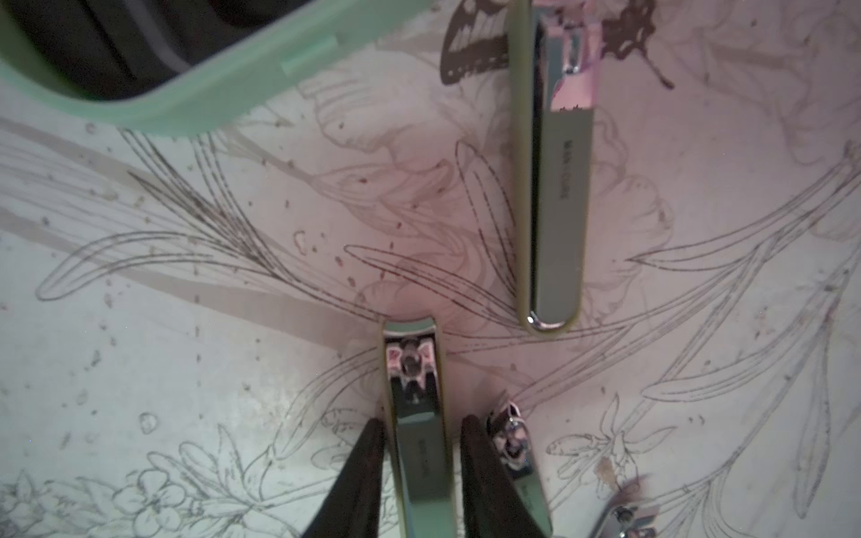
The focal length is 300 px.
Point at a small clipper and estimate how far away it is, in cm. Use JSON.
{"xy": [554, 28], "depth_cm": 6.8}
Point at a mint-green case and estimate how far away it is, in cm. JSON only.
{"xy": [327, 28], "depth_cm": 6.3}
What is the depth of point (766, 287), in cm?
10.2
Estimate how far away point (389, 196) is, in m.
0.085
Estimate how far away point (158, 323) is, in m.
0.086
